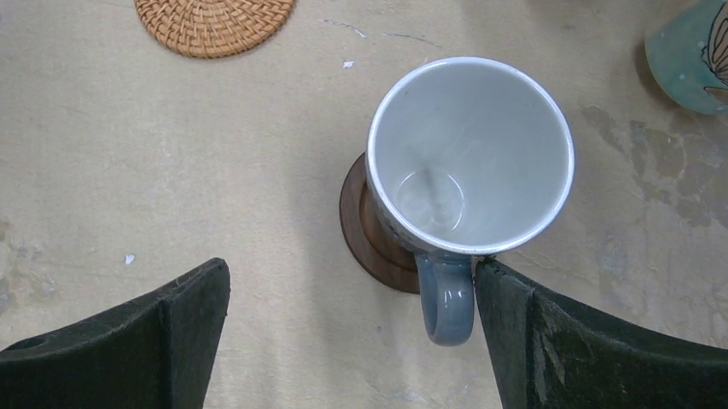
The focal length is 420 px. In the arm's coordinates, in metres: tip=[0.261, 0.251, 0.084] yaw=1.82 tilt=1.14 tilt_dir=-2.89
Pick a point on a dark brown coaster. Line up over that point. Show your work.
Dark brown coaster: pixel (386, 260)
Spot straight below the gripper: (355, 286)
Error right in the image ≈ 0.017 m
Error up in the image ≈ 0.012 m
Image right, in the arm's axes = (cos(yaw), sin(yaw)) = (cos(1.82), sin(1.82)) = (-0.247, 0.969)
Image up, in the arm's axes = (-sin(yaw), cos(yaw)) = (-0.969, -0.247)
Move = error right * image right + error up * image up = 0.017 * (-0.247, 0.969) + 0.012 * (-0.969, -0.247) = (-0.016, 0.014) m
Target = tip + move = (0.261, 0.251) + (-0.016, 0.014) = (0.245, 0.265) m
Length of the move = sqrt((-0.016)^2 + 0.014^2) = 0.021 m
Already lined up (within 0.02 m)? 0.021 >= 0.02, so no
